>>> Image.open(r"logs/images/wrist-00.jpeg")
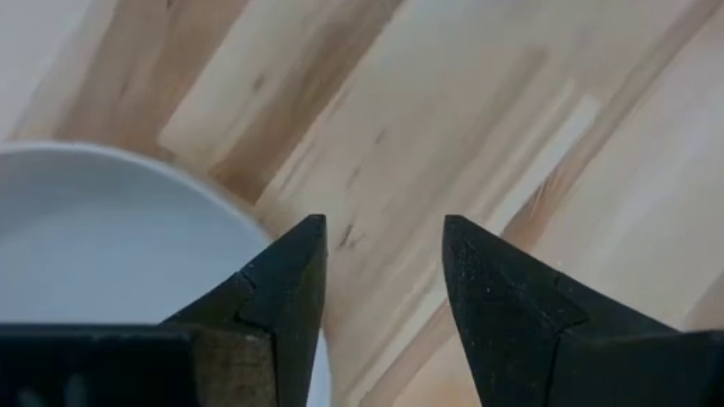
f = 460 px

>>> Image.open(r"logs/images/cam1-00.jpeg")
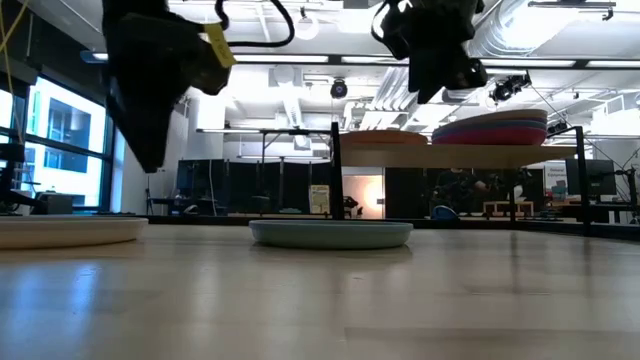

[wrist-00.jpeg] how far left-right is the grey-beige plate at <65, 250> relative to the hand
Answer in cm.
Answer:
Left 12.0 cm
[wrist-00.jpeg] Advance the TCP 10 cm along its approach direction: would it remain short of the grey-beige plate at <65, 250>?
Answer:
No
